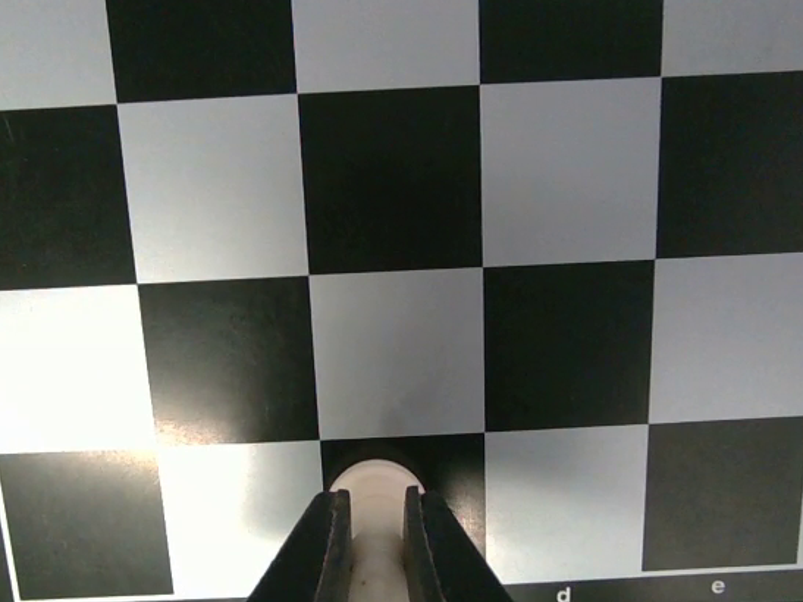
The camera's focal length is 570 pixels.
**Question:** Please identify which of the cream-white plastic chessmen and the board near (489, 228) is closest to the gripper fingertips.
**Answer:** The cream-white plastic chessmen.

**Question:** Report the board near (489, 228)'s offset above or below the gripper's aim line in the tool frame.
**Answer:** Up 4.3 cm.

